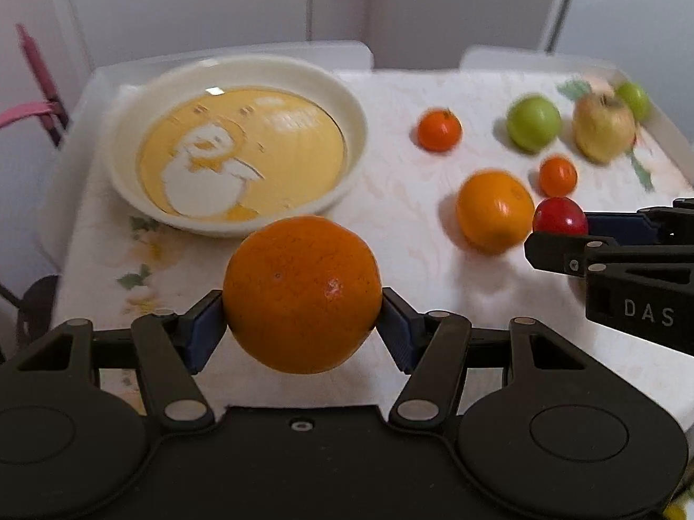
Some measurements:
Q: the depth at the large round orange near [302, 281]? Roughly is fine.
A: 12 centimeters
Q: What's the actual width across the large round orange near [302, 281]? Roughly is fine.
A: 6 centimeters
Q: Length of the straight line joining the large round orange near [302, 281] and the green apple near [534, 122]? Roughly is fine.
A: 28 centimeters
